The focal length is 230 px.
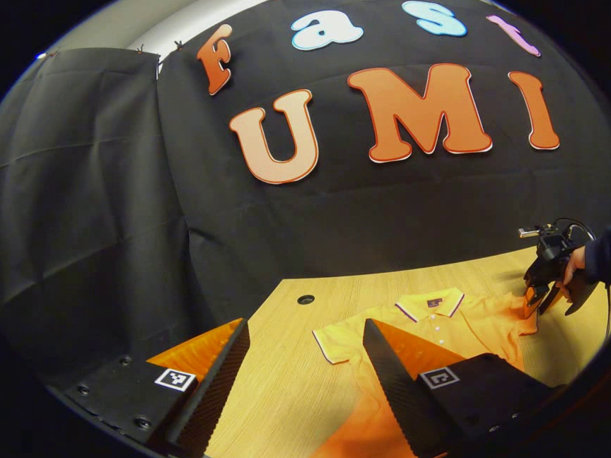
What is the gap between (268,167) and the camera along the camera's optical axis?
683 millimetres

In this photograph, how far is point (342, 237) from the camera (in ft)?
2.330

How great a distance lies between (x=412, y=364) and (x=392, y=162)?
0.600m

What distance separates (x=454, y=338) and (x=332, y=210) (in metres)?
0.523

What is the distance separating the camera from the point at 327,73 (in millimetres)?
519

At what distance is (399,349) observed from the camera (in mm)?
104

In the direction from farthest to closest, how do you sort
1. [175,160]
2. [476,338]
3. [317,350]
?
[175,160] > [317,350] > [476,338]

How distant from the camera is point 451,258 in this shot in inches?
24.48

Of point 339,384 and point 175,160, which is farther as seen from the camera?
point 175,160

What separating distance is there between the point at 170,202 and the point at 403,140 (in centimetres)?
87.7

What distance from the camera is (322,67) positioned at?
0.513 m

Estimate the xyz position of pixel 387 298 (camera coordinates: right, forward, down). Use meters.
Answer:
(0.228, 0.576, 0.221)

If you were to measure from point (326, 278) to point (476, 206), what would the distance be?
57.3 cm

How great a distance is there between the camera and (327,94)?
0.547 meters

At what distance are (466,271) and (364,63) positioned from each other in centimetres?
76.5

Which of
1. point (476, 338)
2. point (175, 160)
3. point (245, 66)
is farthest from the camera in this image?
point (175, 160)

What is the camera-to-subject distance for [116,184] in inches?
24.14

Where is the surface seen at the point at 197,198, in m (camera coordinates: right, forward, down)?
(-0.427, 0.816, -0.134)

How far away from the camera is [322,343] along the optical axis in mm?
455

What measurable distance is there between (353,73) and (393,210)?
485 mm

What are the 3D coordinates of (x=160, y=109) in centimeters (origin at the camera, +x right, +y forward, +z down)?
(-65.2, 72.7, -61.3)

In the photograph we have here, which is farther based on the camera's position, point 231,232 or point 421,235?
point 231,232

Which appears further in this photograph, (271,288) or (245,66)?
(271,288)
